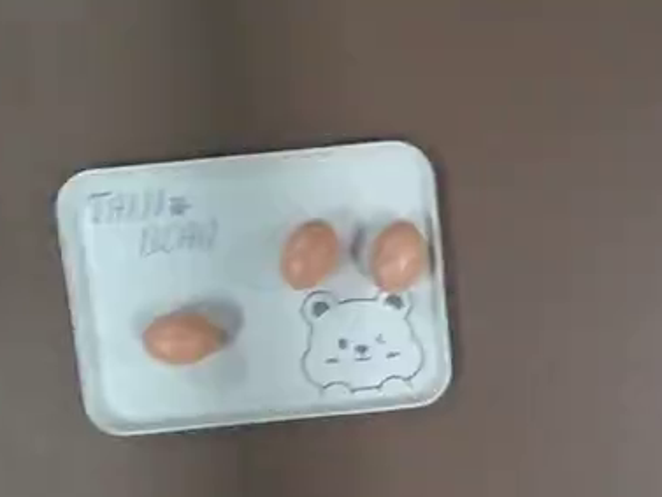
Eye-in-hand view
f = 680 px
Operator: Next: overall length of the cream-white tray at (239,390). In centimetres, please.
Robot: Around 31.6 centimetres.
